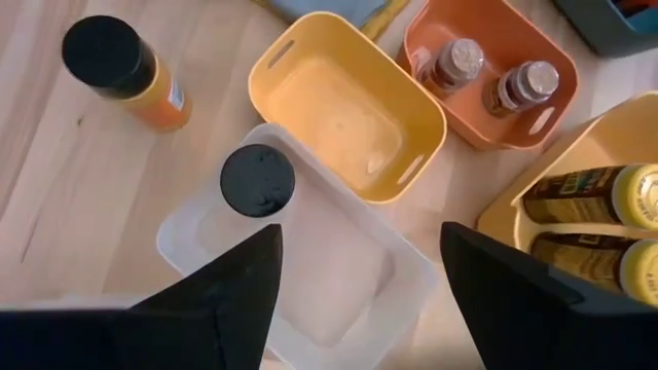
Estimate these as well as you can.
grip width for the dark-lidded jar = 4.4 cm
